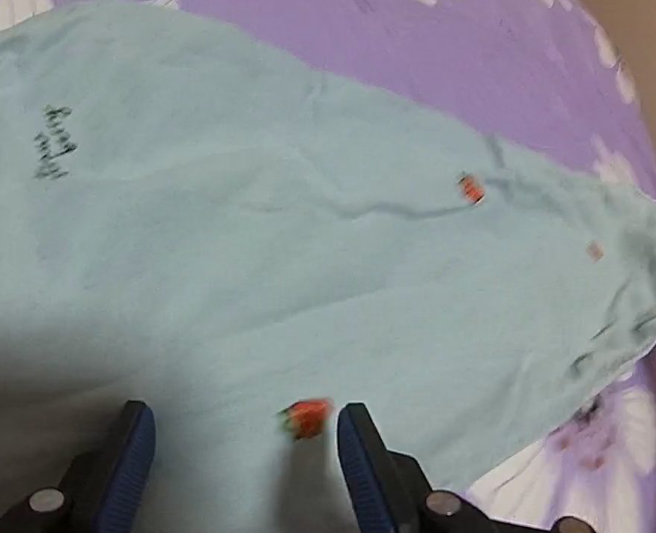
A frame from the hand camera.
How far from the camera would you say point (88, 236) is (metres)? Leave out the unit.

0.120

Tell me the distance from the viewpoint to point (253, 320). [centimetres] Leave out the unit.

13.8

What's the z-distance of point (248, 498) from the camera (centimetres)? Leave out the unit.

11.2

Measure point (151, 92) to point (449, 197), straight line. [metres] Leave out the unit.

0.145

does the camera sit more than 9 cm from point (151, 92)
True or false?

True

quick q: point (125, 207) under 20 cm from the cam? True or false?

True

